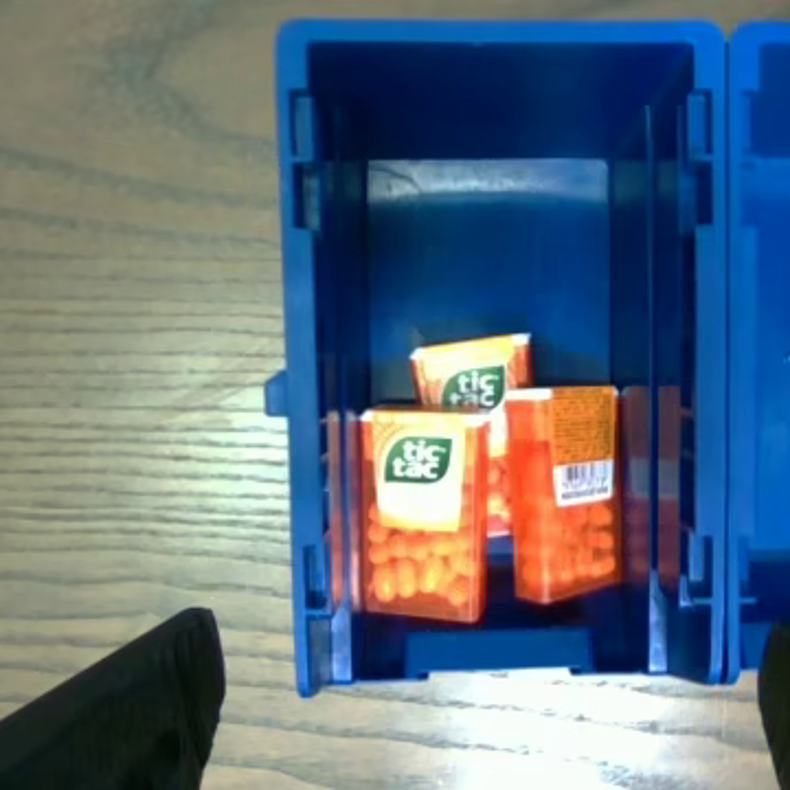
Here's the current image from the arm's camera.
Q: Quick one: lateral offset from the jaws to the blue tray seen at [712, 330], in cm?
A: right by 5 cm
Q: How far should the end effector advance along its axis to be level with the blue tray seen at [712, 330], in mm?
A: 82 mm
